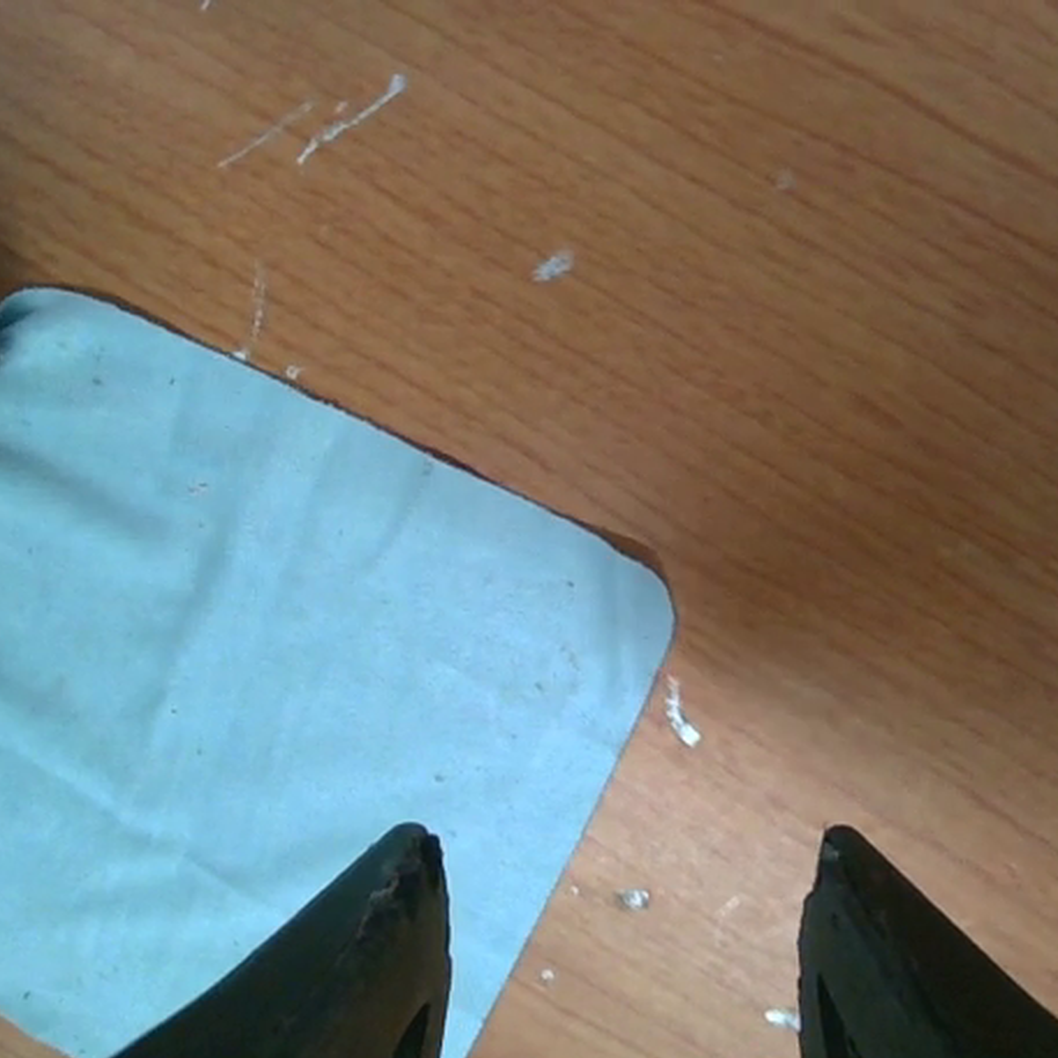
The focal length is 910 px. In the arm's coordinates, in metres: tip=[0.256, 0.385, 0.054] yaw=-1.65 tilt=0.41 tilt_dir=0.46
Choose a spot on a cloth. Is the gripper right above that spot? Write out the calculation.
Cloth: pixel (202, 635)
Where the gripper would land: (687, 728)
Offset right in the image: about -0.081 m
Offset up in the image: about 0.011 m
Image right, in the arm's axes = (cos(yaw), sin(yaw)) = (cos(-1.65), sin(-1.65)) = (-0.079, -0.997)
Image up, in the arm's axes = (-sin(yaw), cos(yaw)) = (0.997, -0.079)
Move = offset right * image right + offset up * image up = -0.081 * (-0.079, -0.997) + 0.011 * (0.997, -0.079) = (0.017, 0.080) m
Goal = tip + move = (0.256, 0.385) + (0.017, 0.080) = (0.273, 0.465) m
Length of the move = sqrt(0.017^2 + 0.080^2) = 0.082 m
Lined up (within 0.02 m)? 0.082 >= 0.02, so no
